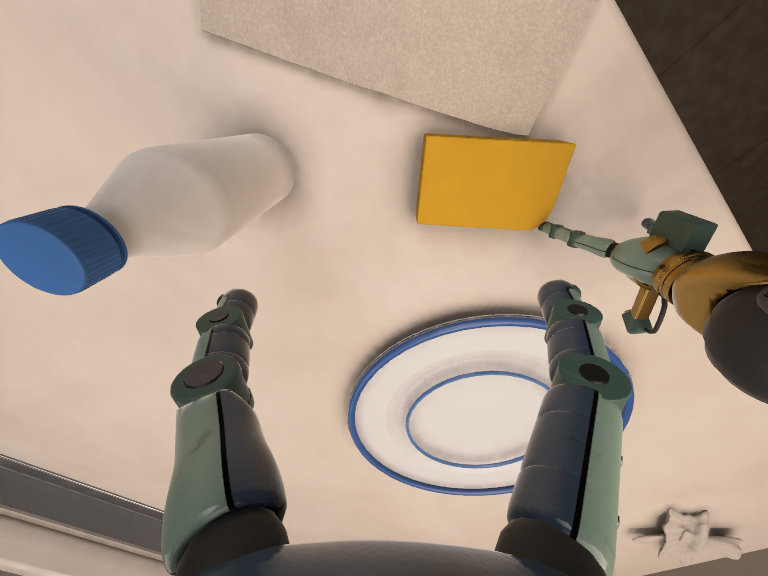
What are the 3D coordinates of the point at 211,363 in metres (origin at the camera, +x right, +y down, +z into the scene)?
(-0.036, 0.016, 0.061)

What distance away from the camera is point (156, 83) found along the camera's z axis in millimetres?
266

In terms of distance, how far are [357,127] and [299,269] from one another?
173 mm

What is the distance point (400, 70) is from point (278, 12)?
0.107 metres

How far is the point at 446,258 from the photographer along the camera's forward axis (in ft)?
1.128

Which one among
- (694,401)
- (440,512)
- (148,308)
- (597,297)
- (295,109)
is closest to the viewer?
(295,109)

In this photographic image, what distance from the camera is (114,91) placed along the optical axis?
0.270 metres

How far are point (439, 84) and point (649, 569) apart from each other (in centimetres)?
128.5

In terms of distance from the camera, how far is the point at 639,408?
464mm

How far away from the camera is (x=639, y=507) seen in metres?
0.625

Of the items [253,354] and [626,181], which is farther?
[253,354]

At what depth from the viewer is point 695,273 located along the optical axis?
0.172m

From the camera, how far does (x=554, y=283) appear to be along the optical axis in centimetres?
8.5

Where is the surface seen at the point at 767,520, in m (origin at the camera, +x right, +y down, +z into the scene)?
(0.834, 0.506, 0.632)

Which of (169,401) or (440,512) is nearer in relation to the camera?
(169,401)

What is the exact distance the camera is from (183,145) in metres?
0.177

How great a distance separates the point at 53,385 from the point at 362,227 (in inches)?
23.89

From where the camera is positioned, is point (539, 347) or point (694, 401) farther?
point (694, 401)

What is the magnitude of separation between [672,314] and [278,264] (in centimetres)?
50.2

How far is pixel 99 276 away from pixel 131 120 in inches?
10.13

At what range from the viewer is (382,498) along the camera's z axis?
2.129 feet

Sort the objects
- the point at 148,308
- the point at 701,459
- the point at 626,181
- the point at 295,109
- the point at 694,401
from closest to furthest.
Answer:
the point at 295,109 < the point at 626,181 < the point at 148,308 < the point at 694,401 < the point at 701,459

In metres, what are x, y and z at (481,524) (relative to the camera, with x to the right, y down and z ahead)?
(0.233, 0.566, 0.696)
